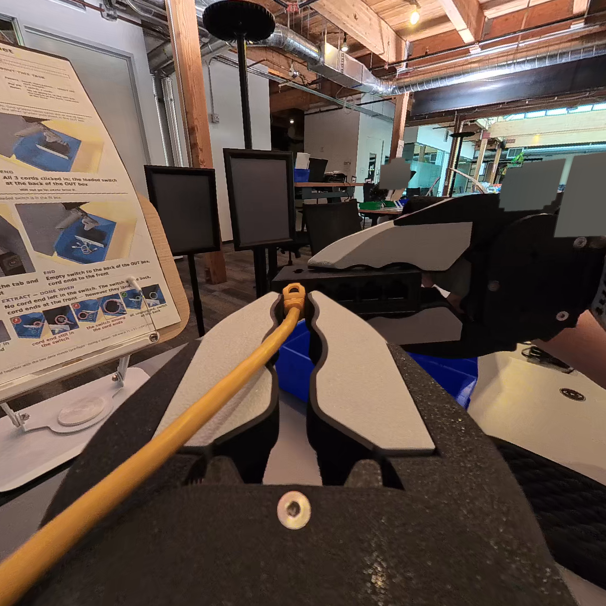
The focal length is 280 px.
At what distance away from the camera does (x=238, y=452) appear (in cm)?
6.6

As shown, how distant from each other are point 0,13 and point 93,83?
0.749 m

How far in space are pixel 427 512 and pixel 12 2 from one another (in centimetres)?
449.9

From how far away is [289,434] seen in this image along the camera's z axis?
1.358 ft

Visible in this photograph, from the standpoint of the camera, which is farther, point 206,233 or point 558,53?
point 558,53

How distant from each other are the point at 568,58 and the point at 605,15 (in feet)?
1.469

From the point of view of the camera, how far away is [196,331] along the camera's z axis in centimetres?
219.6

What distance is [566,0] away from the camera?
4.014 meters

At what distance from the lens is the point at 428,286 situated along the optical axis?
0.210 metres

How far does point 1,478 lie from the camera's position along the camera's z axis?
33.5 cm

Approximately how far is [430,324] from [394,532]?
14.4cm

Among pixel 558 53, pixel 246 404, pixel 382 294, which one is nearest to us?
pixel 246 404

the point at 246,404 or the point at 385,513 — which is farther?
the point at 246,404

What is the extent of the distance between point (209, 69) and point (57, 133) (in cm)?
574.8

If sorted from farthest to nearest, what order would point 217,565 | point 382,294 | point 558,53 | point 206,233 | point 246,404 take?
point 558,53, point 206,233, point 382,294, point 246,404, point 217,565

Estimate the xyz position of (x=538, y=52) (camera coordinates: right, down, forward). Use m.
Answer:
(3.316, -3.510, 4.224)

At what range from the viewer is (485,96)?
5.086 meters

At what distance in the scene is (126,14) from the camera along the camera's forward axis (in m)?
3.162

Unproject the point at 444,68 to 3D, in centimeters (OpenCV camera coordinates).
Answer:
(241.1, -398.2, 506.6)

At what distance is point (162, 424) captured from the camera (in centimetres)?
6.6

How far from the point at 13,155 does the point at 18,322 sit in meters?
0.200

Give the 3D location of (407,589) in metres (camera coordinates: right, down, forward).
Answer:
(0.015, 0.042, 0.040)

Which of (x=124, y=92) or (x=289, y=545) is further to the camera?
(x=124, y=92)
